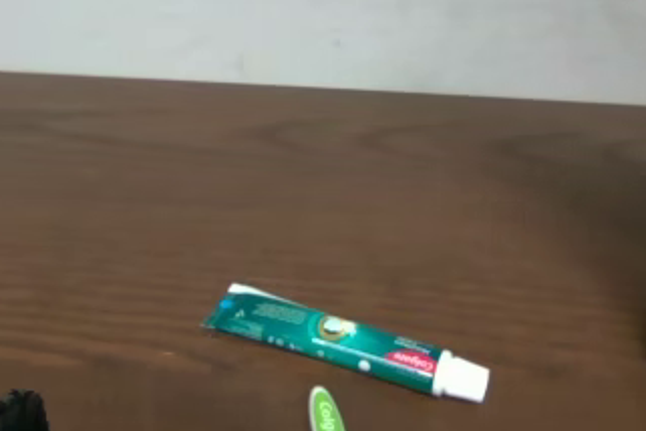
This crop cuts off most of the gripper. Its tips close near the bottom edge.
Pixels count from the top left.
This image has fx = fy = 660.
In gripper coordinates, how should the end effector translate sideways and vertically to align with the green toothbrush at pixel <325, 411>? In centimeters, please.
left 0.8, down 13.7
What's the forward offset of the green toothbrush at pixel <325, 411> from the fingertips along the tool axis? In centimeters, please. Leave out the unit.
13.9
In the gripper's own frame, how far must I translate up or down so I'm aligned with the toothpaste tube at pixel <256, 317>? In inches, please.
down 5.2
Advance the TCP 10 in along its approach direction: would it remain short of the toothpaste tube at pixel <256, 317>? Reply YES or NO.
NO
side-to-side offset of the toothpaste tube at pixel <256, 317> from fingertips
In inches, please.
left 1.7
